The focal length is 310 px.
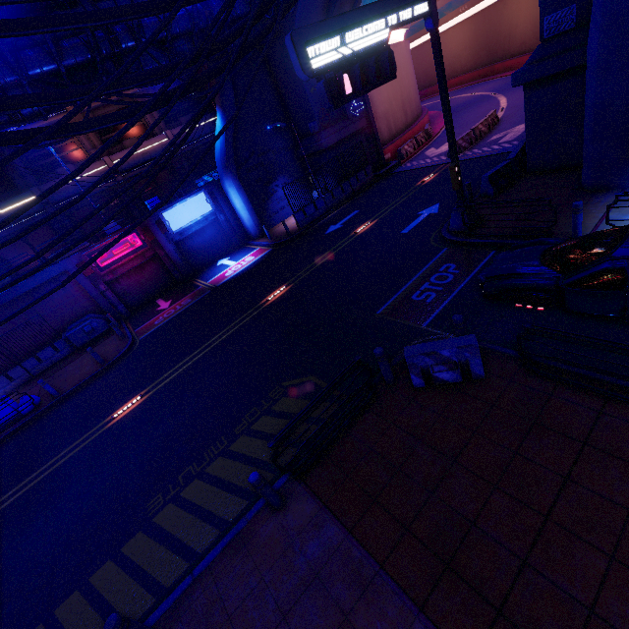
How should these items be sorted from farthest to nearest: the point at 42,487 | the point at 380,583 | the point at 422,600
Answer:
1. the point at 42,487
2. the point at 380,583
3. the point at 422,600

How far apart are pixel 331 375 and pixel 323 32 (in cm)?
823

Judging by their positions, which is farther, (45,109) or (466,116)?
(466,116)

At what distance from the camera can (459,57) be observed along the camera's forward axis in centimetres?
4816

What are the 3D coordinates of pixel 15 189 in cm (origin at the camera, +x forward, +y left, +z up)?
(2127, 2024, 847)

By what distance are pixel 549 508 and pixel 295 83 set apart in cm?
2476

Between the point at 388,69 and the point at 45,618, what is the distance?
14.8m

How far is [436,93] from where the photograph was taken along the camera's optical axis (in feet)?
175

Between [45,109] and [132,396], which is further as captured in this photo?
[45,109]

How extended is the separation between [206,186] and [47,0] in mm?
21264

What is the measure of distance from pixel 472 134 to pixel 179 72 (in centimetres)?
2448

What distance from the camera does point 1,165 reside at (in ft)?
6.73

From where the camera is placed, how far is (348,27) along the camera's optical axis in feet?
24.3

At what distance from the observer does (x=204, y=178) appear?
23109 millimetres

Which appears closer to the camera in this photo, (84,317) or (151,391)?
(151,391)

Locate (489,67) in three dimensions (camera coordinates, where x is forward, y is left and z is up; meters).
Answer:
(43.78, -24.42, 34.41)

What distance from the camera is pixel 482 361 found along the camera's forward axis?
23.0 ft

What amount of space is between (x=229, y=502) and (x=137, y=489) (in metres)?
3.19

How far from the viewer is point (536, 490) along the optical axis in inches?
188

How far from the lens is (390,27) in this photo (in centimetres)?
811

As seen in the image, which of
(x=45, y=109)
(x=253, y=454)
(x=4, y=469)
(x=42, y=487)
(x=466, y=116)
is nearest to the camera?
(x=253, y=454)

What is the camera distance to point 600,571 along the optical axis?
3879 millimetres

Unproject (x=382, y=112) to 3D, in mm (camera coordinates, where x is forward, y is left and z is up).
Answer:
(25656, -5572, 16476)
